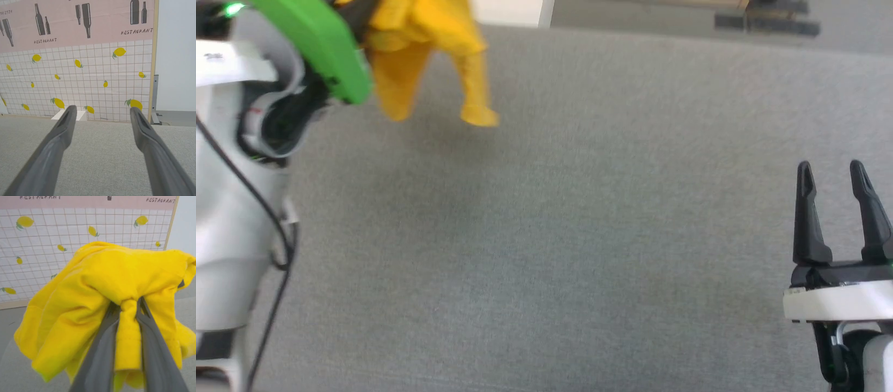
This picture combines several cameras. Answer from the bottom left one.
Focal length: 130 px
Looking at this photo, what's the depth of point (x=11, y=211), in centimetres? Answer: Approx. 62.5 cm
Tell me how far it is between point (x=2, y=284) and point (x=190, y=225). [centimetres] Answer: Approx. 134.7 cm
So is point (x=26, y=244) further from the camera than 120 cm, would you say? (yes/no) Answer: No
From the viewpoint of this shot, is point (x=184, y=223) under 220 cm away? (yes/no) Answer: Yes
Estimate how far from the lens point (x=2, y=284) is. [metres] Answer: Approx. 0.881 m
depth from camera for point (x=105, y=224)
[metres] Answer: Approx. 0.690 m
